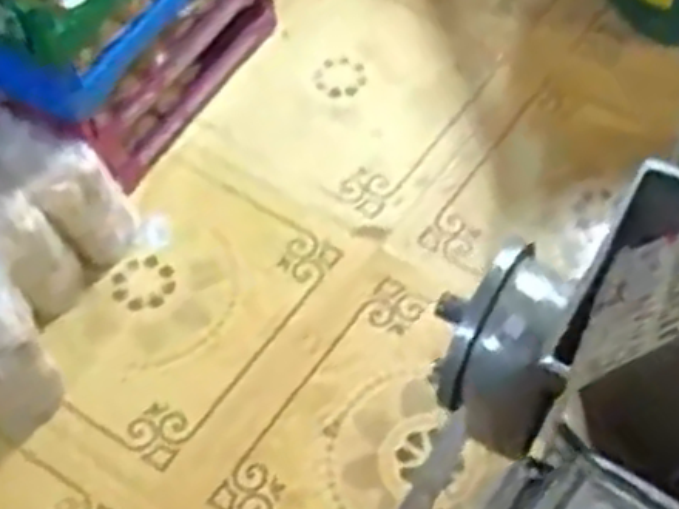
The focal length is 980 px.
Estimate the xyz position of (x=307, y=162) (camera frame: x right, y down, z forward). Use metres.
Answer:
(-0.060, -0.178, 1.940)

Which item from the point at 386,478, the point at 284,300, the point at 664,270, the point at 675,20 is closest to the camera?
the point at 664,270

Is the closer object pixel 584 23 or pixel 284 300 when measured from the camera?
pixel 284 300

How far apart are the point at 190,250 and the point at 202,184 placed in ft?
0.500

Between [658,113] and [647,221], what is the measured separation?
37.91 inches

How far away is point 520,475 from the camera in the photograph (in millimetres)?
663

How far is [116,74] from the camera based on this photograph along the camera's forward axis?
5.518ft

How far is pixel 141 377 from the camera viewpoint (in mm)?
1583

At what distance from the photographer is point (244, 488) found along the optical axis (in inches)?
58.24

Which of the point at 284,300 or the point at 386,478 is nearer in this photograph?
the point at 386,478

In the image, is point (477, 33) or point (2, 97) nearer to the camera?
point (2, 97)

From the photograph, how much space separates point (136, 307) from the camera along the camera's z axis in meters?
1.648

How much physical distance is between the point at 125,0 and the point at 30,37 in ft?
0.508

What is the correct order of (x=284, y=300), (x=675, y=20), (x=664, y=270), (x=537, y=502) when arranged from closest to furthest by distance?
1. (x=537, y=502)
2. (x=664, y=270)
3. (x=284, y=300)
4. (x=675, y=20)

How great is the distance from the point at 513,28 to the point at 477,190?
1.377ft

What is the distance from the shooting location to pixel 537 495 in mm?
631

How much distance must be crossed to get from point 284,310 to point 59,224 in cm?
37.9

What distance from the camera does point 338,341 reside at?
5.243ft

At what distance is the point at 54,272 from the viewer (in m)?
1.589

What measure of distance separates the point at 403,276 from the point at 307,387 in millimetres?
258

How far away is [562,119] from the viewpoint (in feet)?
5.800

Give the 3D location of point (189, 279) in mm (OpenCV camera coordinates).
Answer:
(-254, 45, 1681)

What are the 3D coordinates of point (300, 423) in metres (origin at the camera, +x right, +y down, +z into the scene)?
(-0.061, 0.266, 1.528)
